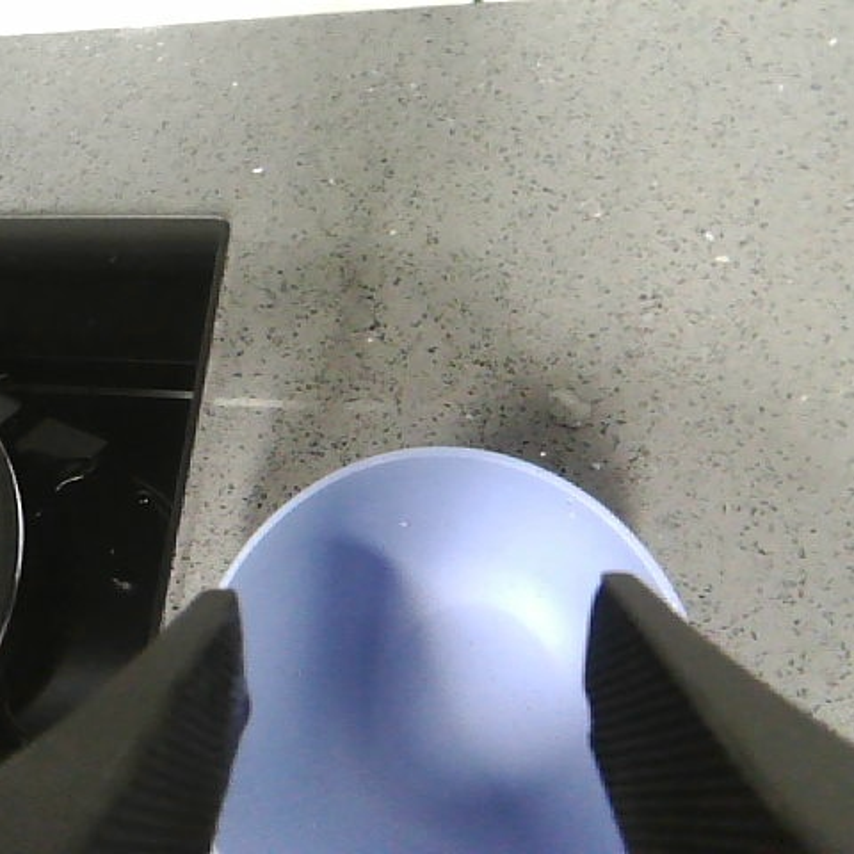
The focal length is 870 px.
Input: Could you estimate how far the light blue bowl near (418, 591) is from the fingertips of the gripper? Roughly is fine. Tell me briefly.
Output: I estimate 0.20 m.
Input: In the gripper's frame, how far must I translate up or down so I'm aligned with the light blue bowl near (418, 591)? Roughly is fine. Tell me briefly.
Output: It's 0.10 m down in the gripper's frame.
